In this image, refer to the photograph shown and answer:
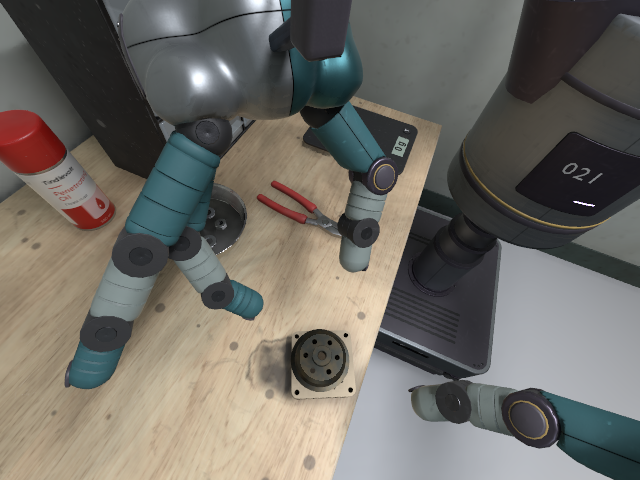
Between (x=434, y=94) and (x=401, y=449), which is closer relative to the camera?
(x=401, y=449)

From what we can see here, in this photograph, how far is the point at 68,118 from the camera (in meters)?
0.538

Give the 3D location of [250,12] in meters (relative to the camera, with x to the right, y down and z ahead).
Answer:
(-0.033, -0.109, 0.139)

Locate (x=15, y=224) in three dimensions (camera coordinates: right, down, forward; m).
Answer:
(-0.488, -0.025, 0.463)

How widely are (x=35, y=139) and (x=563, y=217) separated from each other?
84.4 centimetres

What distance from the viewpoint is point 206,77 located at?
0.472 ft

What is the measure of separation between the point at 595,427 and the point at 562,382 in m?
1.509

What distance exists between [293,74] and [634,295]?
7.283 feet

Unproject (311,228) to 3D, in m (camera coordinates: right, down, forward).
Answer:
(-0.015, -0.020, 0.507)

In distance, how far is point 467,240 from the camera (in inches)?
34.60

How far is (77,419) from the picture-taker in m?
0.339

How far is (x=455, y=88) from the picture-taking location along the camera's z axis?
1.171 meters

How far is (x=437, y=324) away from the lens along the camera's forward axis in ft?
3.534

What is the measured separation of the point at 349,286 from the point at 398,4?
1.107m

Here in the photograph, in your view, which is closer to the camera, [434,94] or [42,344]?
[42,344]

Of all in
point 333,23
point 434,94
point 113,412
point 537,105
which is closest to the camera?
point 333,23

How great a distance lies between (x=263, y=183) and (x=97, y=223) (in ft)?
0.906

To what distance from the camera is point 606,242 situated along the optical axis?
4.726 ft

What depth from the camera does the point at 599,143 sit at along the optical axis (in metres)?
0.443

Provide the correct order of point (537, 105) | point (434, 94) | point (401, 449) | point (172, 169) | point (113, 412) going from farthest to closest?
point (434, 94), point (401, 449), point (537, 105), point (113, 412), point (172, 169)

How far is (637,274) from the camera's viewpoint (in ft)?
4.935

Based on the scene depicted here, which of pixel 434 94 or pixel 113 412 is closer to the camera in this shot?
pixel 113 412

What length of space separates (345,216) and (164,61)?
19.0cm
